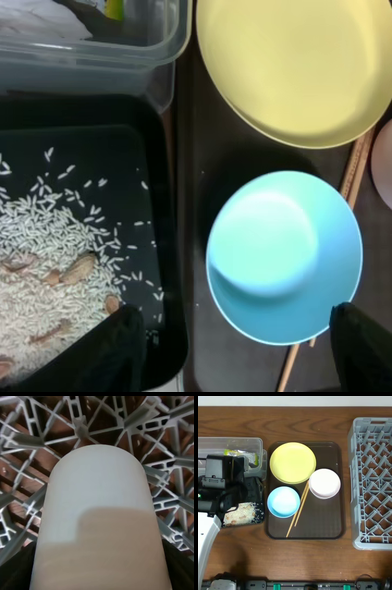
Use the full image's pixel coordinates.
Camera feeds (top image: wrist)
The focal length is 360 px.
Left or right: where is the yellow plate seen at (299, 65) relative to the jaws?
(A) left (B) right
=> (B)
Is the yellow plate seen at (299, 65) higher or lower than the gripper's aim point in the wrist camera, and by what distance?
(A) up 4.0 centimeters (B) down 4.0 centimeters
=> (A)
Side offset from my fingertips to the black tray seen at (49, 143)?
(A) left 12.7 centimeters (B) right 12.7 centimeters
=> (A)
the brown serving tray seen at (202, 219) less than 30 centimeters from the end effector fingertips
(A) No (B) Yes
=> (B)
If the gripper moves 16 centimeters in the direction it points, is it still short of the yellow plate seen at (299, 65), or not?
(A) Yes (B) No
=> (A)
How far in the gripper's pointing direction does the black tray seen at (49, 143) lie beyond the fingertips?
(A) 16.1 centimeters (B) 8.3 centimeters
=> (A)
